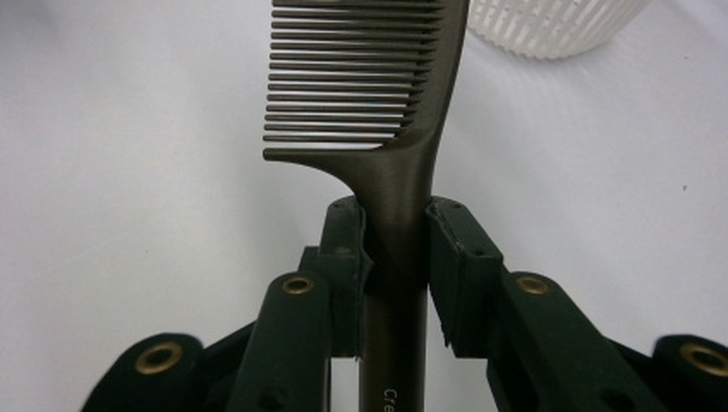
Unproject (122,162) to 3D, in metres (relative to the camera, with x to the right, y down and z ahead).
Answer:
(-0.126, -0.022, 0.194)

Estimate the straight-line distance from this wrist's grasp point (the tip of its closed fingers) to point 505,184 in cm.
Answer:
10.5

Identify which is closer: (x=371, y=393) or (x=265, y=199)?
(x=371, y=393)

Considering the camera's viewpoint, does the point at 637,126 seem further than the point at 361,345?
Yes

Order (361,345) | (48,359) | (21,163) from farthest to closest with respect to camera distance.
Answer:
(21,163) > (48,359) > (361,345)

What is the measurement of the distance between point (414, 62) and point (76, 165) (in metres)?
0.19

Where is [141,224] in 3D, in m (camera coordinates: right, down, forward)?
(-0.109, 0.009, 0.183)

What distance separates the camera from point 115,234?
18.1 centimetres

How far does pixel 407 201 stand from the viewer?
0.293ft

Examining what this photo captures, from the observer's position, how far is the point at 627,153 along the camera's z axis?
200mm

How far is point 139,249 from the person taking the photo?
17.9cm

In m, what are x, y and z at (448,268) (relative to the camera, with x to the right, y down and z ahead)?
(0.018, 0.013, 0.079)

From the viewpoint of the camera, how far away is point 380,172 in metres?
0.09

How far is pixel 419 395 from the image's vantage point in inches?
3.78

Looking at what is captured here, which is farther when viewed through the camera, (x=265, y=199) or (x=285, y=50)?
(x=265, y=199)

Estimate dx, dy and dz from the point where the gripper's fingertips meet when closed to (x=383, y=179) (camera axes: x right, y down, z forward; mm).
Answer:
(-4, -13, -24)

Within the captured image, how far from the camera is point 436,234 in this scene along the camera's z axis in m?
0.09

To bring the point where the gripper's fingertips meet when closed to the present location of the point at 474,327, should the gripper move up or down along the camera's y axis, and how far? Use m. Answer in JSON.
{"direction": "down", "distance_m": 0.018}

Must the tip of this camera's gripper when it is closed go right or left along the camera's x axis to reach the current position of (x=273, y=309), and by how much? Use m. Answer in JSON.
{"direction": "left", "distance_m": 0.024}

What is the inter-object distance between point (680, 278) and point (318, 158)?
192 mm

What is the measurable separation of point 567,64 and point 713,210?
10.8 cm

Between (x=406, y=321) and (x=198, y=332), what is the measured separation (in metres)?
0.12

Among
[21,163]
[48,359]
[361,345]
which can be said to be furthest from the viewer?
[21,163]

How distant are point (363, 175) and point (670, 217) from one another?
0.19 metres

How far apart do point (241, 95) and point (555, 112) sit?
17.6 centimetres

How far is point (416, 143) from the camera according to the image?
8.8 cm

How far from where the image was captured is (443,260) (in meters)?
0.08
